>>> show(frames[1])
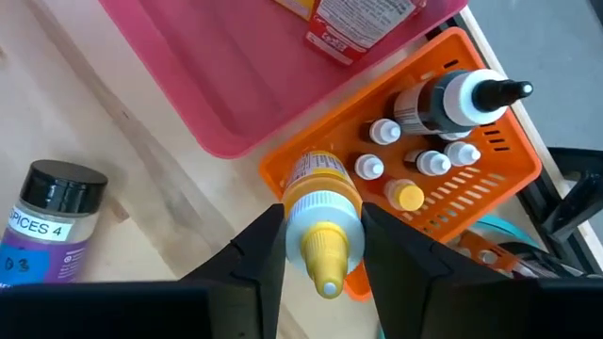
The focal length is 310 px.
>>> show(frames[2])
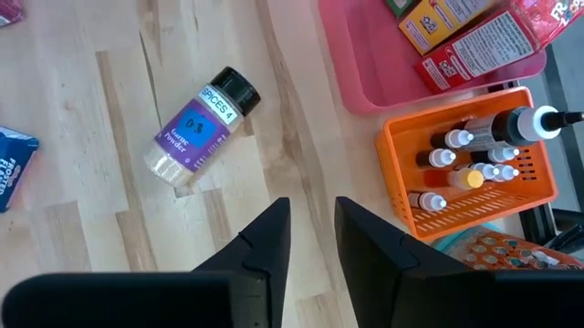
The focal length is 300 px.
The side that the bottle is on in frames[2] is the left.
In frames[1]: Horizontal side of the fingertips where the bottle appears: right
